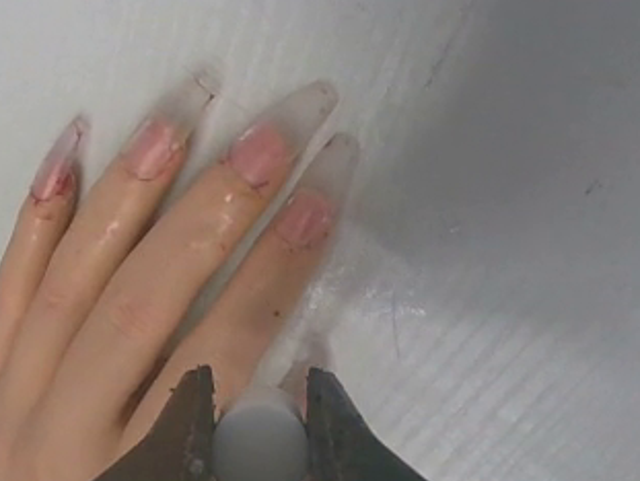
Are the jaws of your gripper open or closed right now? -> Open, with a gap between them
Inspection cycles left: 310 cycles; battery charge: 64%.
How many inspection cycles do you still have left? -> I have 310 inspection cycles left.
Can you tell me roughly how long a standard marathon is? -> A standard marathon is about 42.2 kilometres long.
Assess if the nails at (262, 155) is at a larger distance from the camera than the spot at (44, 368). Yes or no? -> no
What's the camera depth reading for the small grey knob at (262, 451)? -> 11.9 centimeters
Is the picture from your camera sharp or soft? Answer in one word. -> Soft
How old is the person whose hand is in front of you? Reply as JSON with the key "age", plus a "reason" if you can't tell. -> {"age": null, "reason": "The exact age can't be told from a photo of a hand."}
